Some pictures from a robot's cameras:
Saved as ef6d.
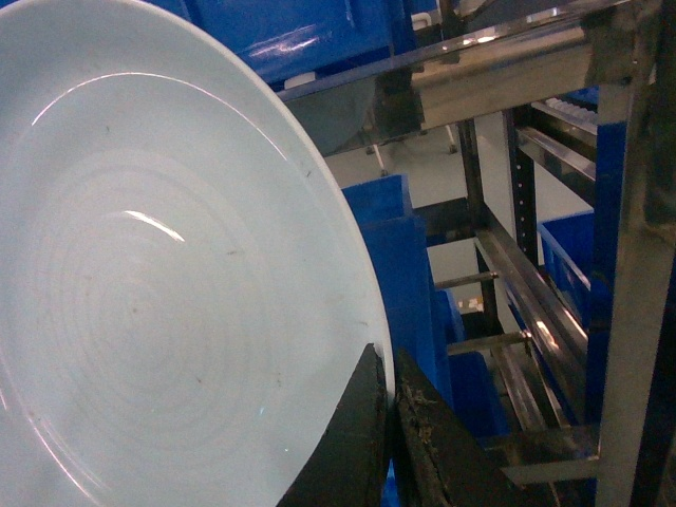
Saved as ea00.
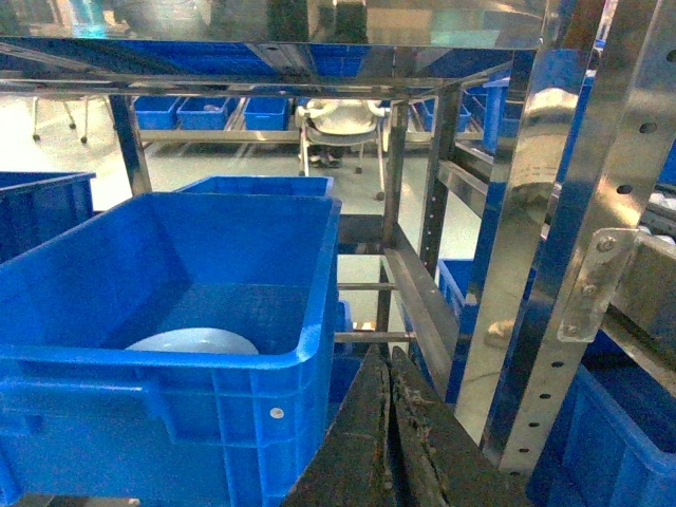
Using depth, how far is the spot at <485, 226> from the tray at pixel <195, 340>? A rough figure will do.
40 cm
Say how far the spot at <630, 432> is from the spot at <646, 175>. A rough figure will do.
32 cm
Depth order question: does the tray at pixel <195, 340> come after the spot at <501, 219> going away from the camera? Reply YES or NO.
YES
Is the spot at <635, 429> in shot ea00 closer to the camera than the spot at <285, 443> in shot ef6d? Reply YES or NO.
NO
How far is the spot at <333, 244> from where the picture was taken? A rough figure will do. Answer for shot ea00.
50 cm
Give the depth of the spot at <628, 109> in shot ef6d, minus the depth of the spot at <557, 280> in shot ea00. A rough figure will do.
-16 cm
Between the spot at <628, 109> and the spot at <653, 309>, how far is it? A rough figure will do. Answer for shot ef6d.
16 cm
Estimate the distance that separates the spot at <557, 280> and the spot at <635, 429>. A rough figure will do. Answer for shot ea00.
25 cm
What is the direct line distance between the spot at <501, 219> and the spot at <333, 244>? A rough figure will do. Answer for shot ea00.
22 cm
